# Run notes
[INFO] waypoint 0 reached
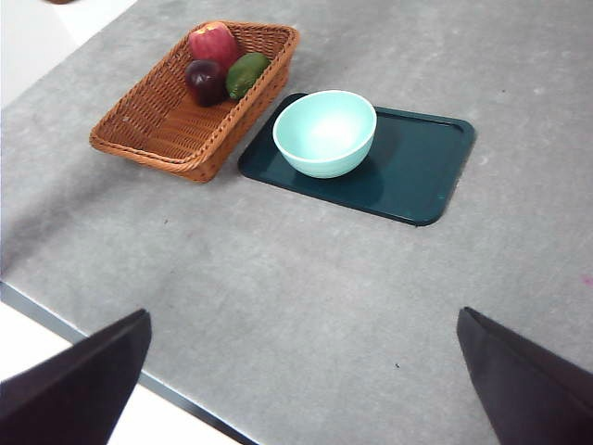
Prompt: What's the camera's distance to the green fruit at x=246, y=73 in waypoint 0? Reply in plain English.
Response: Close to 574 mm.

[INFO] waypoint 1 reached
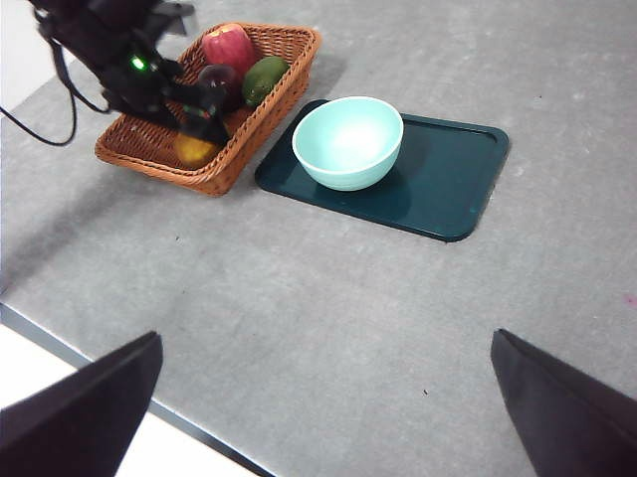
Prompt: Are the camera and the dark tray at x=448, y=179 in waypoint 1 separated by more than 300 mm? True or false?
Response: True.

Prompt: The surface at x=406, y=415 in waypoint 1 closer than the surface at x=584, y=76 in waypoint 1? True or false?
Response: True.

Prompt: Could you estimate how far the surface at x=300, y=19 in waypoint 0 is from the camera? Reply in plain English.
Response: The depth is 738 mm.

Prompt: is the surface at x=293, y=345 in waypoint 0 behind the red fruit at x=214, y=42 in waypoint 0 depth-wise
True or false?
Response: False.

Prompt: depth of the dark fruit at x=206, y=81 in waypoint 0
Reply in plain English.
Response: It's 579 mm away.

